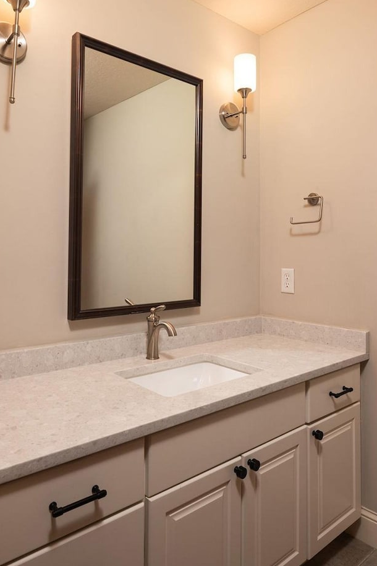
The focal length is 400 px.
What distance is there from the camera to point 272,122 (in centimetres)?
205

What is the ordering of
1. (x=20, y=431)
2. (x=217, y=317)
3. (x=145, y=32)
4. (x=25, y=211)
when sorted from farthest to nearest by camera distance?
(x=217, y=317) > (x=145, y=32) > (x=25, y=211) > (x=20, y=431)

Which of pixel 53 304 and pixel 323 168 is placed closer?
pixel 53 304

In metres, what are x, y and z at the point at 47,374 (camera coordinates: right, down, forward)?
(-0.46, 0.30, 1.32)

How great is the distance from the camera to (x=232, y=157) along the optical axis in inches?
77.3

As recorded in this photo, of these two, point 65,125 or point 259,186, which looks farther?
point 259,186

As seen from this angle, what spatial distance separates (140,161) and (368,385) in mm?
1325

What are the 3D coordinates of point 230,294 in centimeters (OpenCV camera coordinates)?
(21, 6, 197)

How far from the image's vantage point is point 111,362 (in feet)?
4.83

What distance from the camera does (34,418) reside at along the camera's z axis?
3.14ft

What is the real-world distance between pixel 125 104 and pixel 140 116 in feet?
0.25

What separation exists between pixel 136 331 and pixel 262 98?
1386 mm

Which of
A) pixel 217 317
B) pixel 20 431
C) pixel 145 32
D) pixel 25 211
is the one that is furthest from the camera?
pixel 217 317

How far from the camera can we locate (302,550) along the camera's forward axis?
4.67 ft

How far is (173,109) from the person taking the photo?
5.51 ft

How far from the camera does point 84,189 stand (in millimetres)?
1417

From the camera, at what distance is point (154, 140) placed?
1.62 m

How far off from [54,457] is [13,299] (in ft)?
2.11

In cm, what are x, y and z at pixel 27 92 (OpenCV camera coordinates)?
(-52, -62, 130)

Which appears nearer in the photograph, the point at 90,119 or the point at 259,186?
the point at 90,119

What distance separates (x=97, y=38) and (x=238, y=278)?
3.88ft

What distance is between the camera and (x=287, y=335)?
1960mm

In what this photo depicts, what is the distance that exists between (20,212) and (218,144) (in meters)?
1.00
